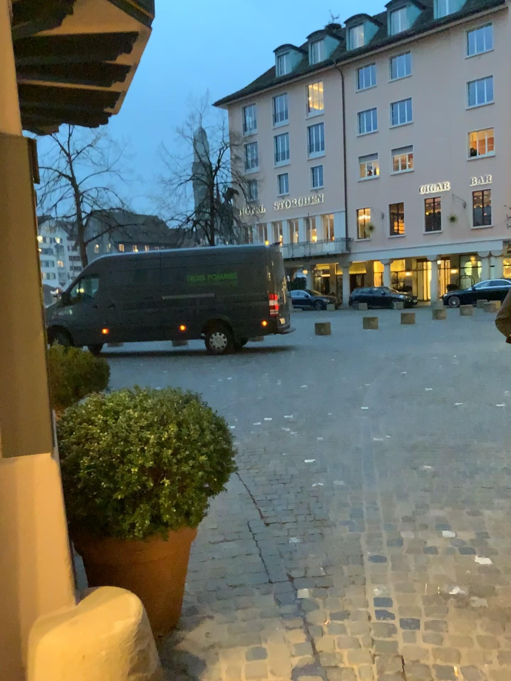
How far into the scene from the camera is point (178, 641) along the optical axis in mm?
2279

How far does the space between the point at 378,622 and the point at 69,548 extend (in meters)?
1.32

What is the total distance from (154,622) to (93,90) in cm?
362

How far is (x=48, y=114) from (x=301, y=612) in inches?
155

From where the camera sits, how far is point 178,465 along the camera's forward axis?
2.19 m

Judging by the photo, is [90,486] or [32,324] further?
[90,486]

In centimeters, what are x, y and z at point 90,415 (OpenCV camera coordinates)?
(-65, 33, 226)

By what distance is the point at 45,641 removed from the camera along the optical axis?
5.52 ft

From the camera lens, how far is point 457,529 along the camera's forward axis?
3.23 meters

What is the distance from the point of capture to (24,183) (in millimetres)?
1746

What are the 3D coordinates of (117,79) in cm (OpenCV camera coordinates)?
(-97, -179, 399)

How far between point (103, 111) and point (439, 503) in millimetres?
3799

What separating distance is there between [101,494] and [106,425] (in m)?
0.26

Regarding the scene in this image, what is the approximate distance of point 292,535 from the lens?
3320 millimetres

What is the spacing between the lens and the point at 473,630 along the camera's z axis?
227cm

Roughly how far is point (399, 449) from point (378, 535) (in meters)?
1.71

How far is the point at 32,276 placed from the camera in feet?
5.75

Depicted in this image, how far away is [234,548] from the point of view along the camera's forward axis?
319 cm

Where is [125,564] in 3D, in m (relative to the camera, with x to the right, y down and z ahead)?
(-0.51, 0.91, 2.24)
